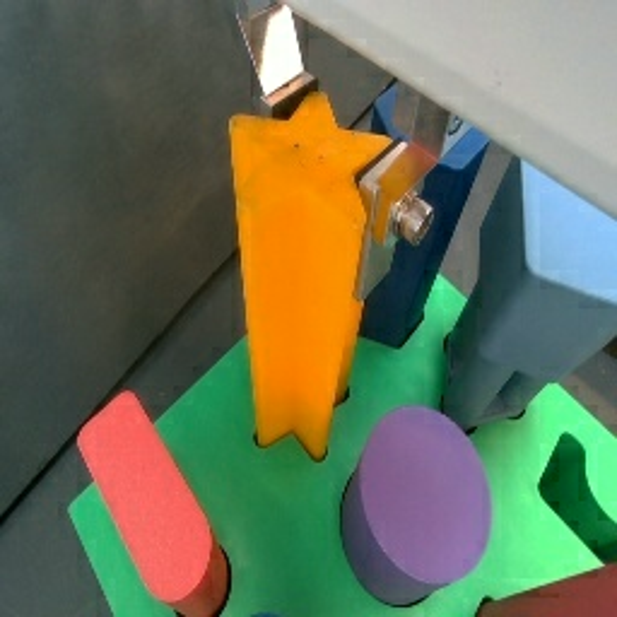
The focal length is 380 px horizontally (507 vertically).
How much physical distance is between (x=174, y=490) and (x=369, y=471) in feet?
0.226

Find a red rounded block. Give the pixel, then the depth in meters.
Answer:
(145, 495), 0.132 meters

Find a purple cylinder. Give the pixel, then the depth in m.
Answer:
[415, 495], 0.130 m

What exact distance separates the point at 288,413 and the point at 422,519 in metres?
0.077

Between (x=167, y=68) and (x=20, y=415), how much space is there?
199 millimetres

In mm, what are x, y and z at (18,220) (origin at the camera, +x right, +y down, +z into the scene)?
(-165, -40, 217)

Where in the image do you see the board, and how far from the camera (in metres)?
(495,582), 0.166 metres

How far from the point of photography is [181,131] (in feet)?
0.922

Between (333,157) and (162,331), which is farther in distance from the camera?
(162,331)

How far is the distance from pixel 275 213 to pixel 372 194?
29 mm

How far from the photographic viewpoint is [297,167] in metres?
0.118

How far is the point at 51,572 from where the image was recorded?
0.208 meters

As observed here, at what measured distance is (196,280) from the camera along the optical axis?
11.42 inches

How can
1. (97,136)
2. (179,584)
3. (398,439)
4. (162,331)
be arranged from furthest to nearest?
(162,331)
(97,136)
(398,439)
(179,584)

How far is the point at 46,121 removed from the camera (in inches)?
8.90

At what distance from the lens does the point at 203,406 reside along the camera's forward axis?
0.658ft

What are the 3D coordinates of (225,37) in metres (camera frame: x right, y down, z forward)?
(-0.061, -0.166, 0.303)

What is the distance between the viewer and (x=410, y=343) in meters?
0.213

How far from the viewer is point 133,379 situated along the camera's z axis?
262 millimetres

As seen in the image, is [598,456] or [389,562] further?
[598,456]
